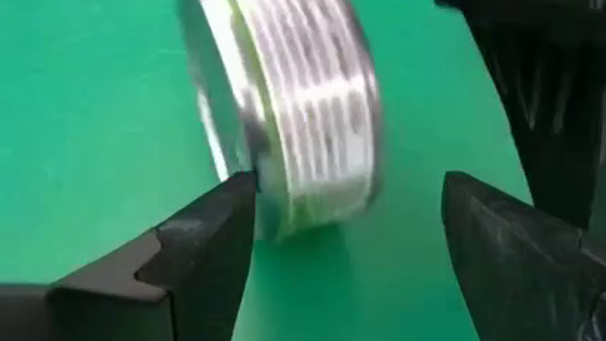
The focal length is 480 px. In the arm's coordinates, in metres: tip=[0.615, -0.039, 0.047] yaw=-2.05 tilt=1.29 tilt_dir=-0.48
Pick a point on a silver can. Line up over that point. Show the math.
Silver can: at (282, 97)
Going straight down, the gripper lands at: (342, 306)
Offset right in the picture ≈ -0.017 m
Offset up in the picture ≈ 0.015 m
Picture right, in the arm's axes = (cos(yaw), sin(yaw)) = (cos(-2.05), sin(-2.05)) = (-0.461, -0.887)
Picture up, in the arm's axes = (-sin(yaw), cos(yaw)) = (0.887, -0.461)
Move = offset right × picture right + offset up × picture up = -0.017 × (-0.461, -0.887) + 0.015 × (0.887, -0.461) = (0.021, 0.008) m
Goal = tip + move = (0.615, -0.039) + (0.021, 0.008) = (0.636, -0.031) m
Length of the move = √(0.021² + 0.008²) = 0.022 m
Lined up before the move (within 0.02 m)? 0.022 ≥ 0.02, so no
